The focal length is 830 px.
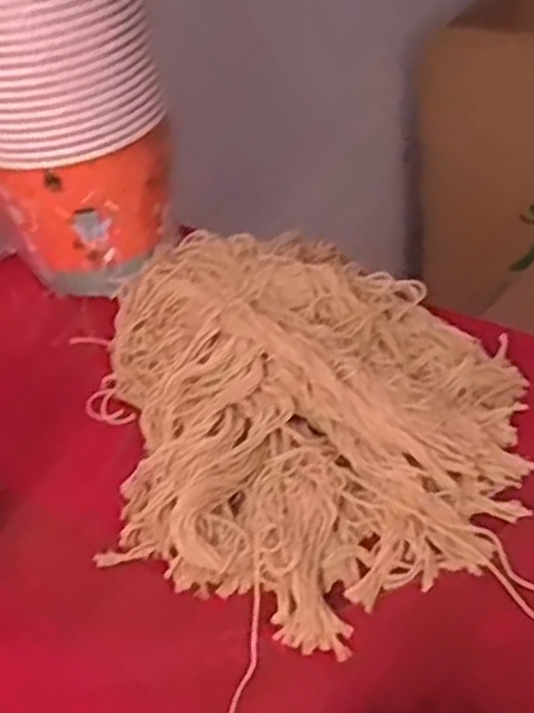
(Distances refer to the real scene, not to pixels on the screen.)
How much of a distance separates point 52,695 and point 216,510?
5.46 inches

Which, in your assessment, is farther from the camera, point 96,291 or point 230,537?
point 96,291

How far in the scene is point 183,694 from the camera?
436mm

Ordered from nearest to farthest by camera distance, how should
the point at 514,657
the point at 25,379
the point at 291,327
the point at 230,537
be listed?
the point at 514,657, the point at 230,537, the point at 291,327, the point at 25,379

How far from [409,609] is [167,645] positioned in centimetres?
13.8

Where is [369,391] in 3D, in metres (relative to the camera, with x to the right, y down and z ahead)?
(0.065, 0.023, 0.523)

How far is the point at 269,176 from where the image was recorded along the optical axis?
83.57 inches

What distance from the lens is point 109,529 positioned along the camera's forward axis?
20.86 inches

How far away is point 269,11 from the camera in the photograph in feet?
5.875

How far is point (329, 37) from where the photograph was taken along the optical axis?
170.9 centimetres

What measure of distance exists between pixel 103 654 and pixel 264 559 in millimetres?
105

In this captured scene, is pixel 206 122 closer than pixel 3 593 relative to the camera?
No

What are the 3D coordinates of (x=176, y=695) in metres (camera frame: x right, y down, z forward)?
(-0.049, 0.183, 0.437)

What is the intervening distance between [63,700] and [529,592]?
26.6 cm

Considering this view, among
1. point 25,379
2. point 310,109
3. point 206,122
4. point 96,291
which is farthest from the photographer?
point 206,122

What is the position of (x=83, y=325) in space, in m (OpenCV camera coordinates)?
(-0.154, -0.025, 0.709)

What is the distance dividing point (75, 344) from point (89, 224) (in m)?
0.099

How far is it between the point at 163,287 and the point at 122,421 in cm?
10.2

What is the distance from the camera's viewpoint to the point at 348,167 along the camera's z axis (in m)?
1.932

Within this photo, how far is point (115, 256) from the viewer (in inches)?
28.50

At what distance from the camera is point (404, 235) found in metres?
2.030

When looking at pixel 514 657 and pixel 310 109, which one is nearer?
pixel 514 657

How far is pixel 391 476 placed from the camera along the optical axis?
0.502 metres
